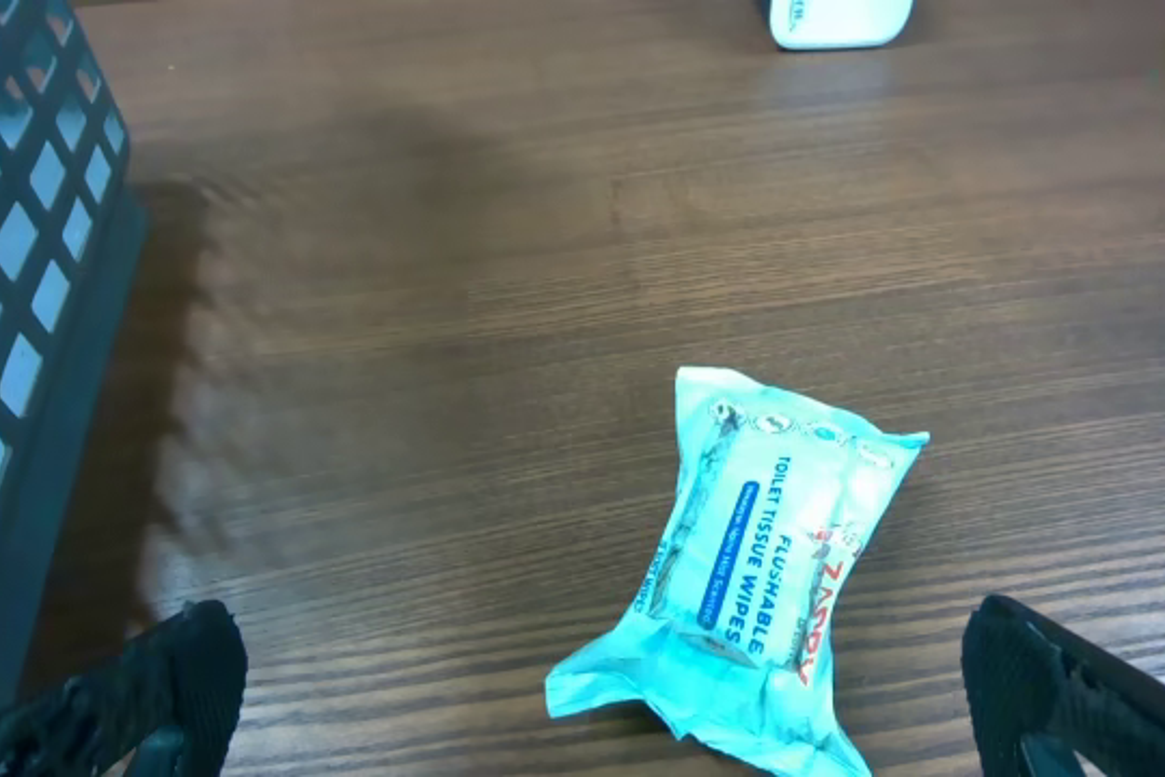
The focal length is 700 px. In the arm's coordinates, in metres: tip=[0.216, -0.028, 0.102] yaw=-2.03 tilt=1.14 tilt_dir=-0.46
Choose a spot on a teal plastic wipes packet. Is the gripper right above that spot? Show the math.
Teal plastic wipes packet: at (766, 575)
Where the gripper would land: below the picture
Offset right in the picture ≈ 0.040 m
Offset up in the picture ≈ 0.042 m
Picture right, in the arm's axes = (cos(yaw), sin(yaw)) = (cos(-2.03), sin(-2.03)) = (-0.443, -0.896)
Picture up, in the arm's axes = (-sin(yaw), cos(yaw)) = (0.896, -0.443)
Move = offset right * picture right + offset up * picture up = 0.040 * (-0.443, -0.896) + 0.042 * (0.896, -0.443) = (0.020, -0.054) m
Target = tip + move = (0.216, -0.028) + (0.020, -0.054) = (0.236, -0.082) m
Length of the move = sqrt(0.020^2 + (-0.054)^2) = 0.058 m
Lined up (within 0.02 m)? 0.058 >= 0.02, so no
